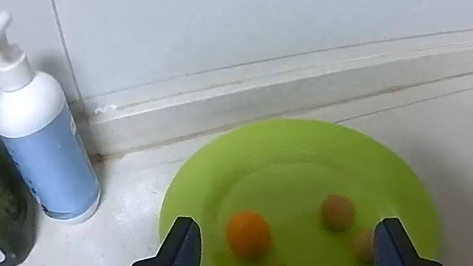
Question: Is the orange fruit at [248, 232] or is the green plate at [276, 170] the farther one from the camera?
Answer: the green plate

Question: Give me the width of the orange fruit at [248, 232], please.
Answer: 3.2 centimeters

